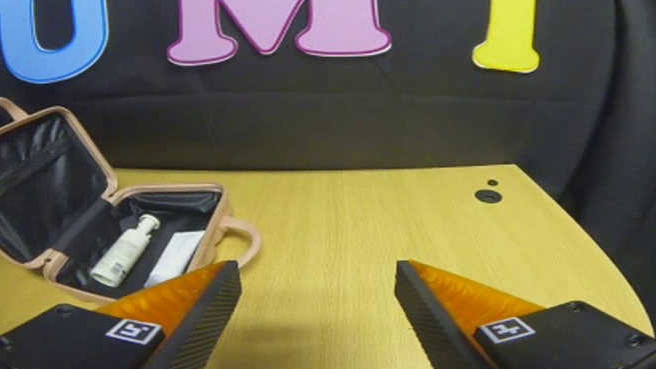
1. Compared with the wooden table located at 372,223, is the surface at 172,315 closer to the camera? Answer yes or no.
yes
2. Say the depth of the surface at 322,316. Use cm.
approximately 32.9 cm
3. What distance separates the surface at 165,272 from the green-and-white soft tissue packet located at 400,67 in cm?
not in this picture
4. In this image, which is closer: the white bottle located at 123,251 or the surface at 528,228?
the white bottle located at 123,251
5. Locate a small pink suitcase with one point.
168,190
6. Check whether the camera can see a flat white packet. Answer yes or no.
yes
